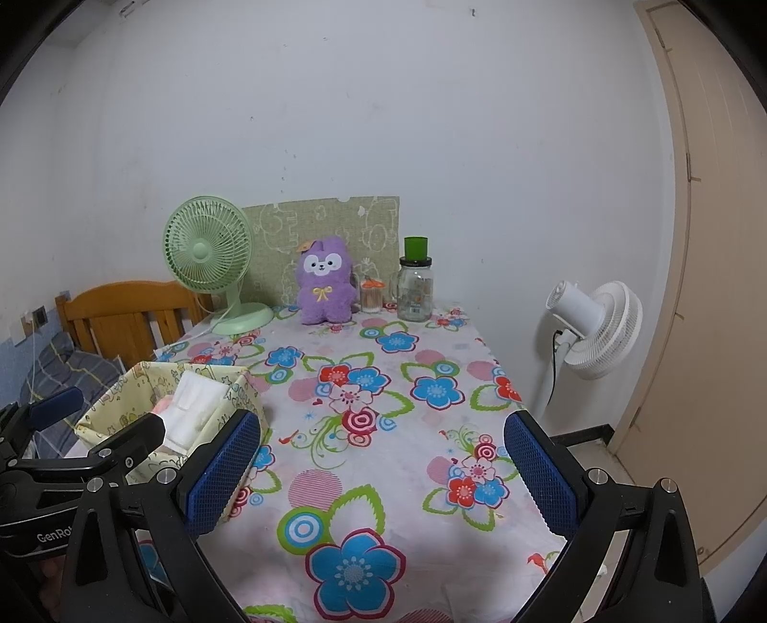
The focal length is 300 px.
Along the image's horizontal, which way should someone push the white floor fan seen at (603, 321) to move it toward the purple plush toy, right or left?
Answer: left
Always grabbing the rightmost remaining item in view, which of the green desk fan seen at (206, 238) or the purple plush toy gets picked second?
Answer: the green desk fan
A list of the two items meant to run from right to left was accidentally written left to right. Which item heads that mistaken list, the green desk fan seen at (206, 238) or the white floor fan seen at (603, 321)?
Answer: the green desk fan
